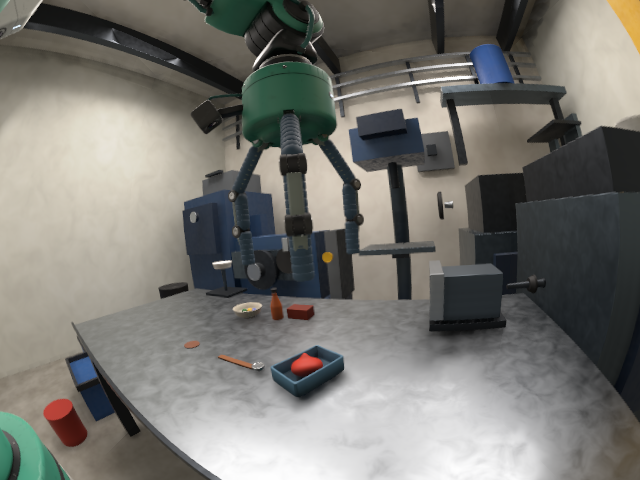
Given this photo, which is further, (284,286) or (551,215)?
(284,286)

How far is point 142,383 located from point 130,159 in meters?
3.672

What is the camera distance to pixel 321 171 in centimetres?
386.1

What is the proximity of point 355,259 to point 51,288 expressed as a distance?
443.7 cm

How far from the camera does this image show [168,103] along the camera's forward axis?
3.320 meters

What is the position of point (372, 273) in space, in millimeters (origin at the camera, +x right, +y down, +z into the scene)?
(812, 518, 3678)

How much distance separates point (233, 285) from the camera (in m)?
2.966

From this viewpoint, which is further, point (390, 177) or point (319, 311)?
point (390, 177)

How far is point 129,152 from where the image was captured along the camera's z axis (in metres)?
2.760

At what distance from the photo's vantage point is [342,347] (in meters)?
0.775

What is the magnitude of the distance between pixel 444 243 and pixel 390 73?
271.0 centimetres

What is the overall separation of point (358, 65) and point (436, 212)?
2.775 metres

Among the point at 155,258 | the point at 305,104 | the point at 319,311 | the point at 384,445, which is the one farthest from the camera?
the point at 155,258

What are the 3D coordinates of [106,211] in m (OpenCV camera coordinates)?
(-2.993, -0.399, 2.468)

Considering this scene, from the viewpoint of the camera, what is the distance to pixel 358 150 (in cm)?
223.5

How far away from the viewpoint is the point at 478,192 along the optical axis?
5.338 feet

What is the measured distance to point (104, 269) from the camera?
240.4 cm

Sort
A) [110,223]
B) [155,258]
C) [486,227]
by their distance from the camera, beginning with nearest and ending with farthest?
[486,227] < [110,223] < [155,258]

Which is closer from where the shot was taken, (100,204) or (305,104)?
(305,104)

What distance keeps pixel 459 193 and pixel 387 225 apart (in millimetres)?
1180

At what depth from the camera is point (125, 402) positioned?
393 millimetres

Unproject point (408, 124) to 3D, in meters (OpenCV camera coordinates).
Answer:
(0.830, -1.083, 2.002)

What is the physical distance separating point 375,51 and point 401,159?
102.39 inches
